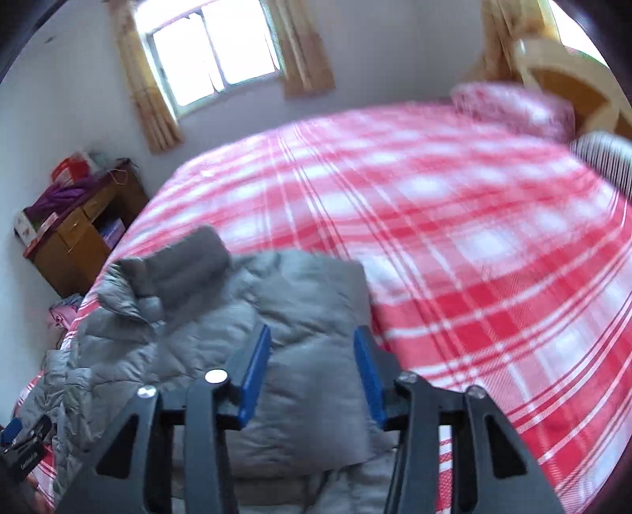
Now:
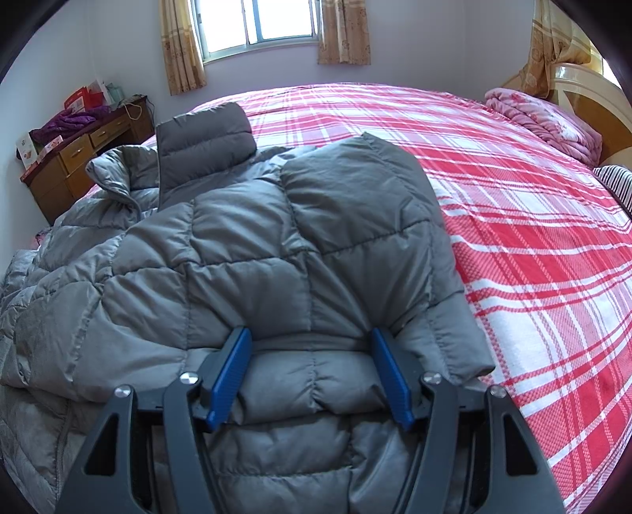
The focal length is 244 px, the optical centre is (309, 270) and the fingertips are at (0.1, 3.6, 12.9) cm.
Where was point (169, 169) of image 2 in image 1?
[165, 295]
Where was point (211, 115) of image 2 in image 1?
[186, 247]
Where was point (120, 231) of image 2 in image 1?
[141, 345]
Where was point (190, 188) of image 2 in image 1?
[184, 306]
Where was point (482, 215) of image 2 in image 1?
[429, 290]
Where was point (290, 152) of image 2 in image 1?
[256, 264]
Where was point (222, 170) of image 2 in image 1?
[205, 285]
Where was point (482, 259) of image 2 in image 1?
[417, 345]
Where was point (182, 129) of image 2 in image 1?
[166, 262]
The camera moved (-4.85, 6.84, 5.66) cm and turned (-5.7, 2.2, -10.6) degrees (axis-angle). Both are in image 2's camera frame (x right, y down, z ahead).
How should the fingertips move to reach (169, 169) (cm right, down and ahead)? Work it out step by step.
In image 1: (165, 295)
Lens distortion: too large to triangulate
Depth ≈ 19.0 cm
Right of the camera ≈ -13.4 cm
Down from the camera ≈ -9.6 cm
From the fingertips = (right, down, depth) − fingertips = (-13.4, -9.6, 19.0) − (0.1, 3.6, 12.9) = (-13.5, -13.2, 6.1) cm
Is that point where the fingertips would close? no
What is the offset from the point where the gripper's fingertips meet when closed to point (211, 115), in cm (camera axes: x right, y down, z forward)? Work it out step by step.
In image 1: (186, 247)
Lens distortion: too large to triangulate
Depth ≈ 18.7 cm
Right of the camera ≈ -9.5 cm
Down from the camera ≈ -15.0 cm
From the fingertips = (right, down, depth) − fingertips = (-9.5, -15.0, 18.7) − (0.1, 3.6, 12.9) = (-9.6, -18.6, 5.8) cm
Is that point where the fingertips would close? no
